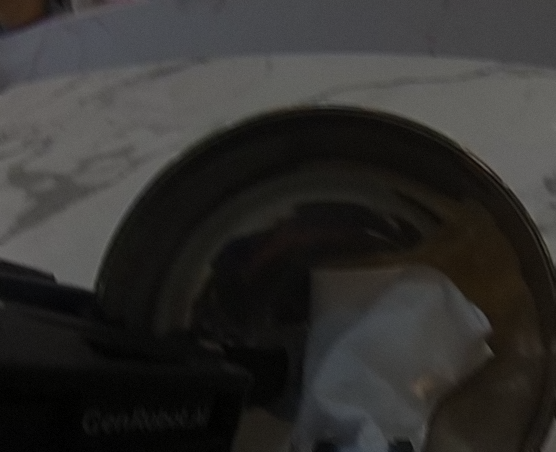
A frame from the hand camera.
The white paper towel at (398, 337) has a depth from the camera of 5.3 inches.
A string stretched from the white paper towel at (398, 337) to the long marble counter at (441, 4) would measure 53.2 inches.
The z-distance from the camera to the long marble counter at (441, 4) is 50.5 inches.
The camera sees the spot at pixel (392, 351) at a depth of 5.3 inches.
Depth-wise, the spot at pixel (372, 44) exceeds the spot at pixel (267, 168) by 50.9 inches.
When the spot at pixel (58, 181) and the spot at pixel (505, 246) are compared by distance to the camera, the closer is the spot at pixel (505, 246).
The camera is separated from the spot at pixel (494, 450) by 4.9 inches.
